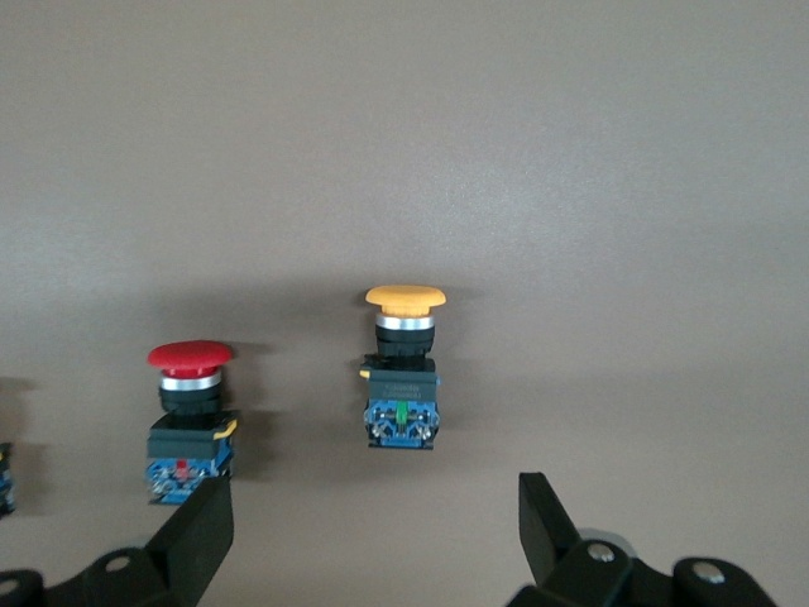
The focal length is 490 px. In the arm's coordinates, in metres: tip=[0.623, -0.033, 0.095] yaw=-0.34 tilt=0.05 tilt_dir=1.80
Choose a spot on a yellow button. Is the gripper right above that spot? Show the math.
Yellow button: pixel (405, 371)
Going straight down, the gripper lands at: (387, 415)
Error right in the picture: about 0.008 m
Error up in the picture: about 0.022 m
Picture right, in the arm's axes = (cos(yaw), sin(yaw)) = (cos(-0.34), sin(-0.34)) = (0.943, -0.333)
Picture up, in the arm's axes = (-sin(yaw), cos(yaw)) = (0.333, 0.943)
Move = error right * picture right + error up * picture up = 0.008 * (0.943, -0.333) + 0.022 * (0.333, 0.943) = (0.015, 0.018) m
Goal = tip + move = (0.623, -0.033) + (0.015, 0.018) = (0.638, -0.015) m
Distance to move = sqrt(0.015^2 + 0.018^2) = 0.023 m
Lined up (within 0.02 m)? 0.023 >= 0.02, so no
